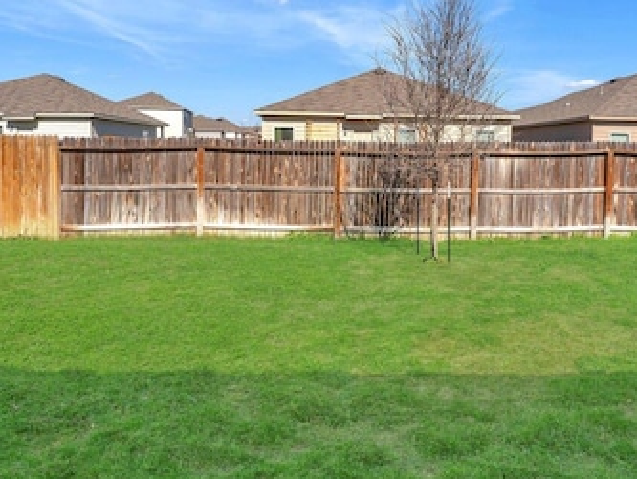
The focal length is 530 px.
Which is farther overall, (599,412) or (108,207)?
(108,207)

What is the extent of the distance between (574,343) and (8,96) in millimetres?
21310

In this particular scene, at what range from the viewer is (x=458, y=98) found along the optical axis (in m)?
8.17

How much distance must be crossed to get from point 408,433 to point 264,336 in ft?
6.45

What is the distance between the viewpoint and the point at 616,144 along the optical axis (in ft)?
33.5

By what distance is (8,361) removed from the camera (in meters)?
4.26

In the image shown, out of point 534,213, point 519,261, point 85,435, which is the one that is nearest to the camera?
point 85,435

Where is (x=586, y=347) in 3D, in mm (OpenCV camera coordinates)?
(2229, 874, 4427)

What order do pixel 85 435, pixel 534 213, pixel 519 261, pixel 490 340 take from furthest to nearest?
pixel 534 213, pixel 519 261, pixel 490 340, pixel 85 435

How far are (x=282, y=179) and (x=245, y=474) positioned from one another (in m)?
7.84

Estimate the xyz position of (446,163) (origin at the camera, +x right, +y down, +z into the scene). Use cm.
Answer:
(217, -129, 873)

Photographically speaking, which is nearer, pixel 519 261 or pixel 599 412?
pixel 599 412

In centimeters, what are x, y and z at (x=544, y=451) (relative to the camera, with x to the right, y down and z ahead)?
(119, 108, 287)

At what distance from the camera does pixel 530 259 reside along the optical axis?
8218 mm

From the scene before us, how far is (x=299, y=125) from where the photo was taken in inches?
667

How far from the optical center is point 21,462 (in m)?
2.89

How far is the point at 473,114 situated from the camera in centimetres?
864

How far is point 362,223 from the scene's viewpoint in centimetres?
1030

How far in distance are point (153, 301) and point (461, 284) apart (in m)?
3.61

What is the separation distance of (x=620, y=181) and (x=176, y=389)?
966 centimetres

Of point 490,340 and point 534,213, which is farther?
point 534,213

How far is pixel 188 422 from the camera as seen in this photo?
10.7ft

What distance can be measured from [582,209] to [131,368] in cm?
904
